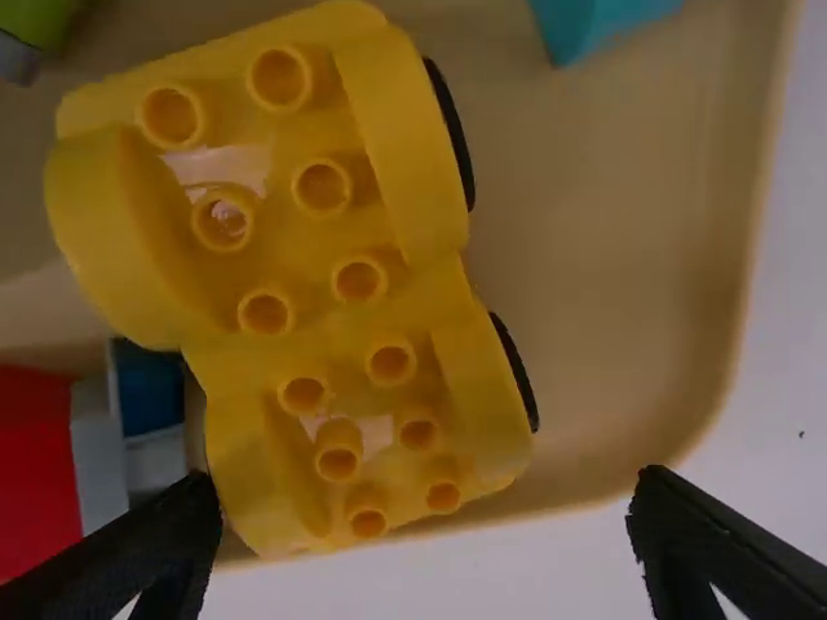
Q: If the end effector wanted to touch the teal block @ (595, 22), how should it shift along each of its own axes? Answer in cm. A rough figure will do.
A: right: 3 cm, up: 8 cm, forward: 2 cm
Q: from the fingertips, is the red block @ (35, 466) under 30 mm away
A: no
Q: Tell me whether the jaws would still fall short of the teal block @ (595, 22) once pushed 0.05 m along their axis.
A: no
